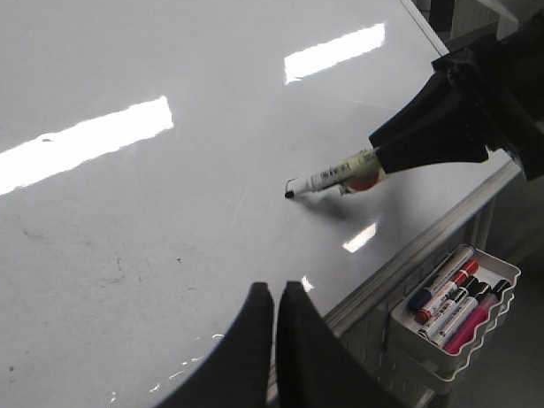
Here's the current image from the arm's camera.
(1) Looking at this photo, is the spot at column 241, row 357 or the white tray farther from where the picture was taken?
Solution: white tray
(2) Let me know the depth of the spot at column 263, row 380. Use centimeters.
Solution: 7.2
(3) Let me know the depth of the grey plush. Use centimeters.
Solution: no grey plush in view
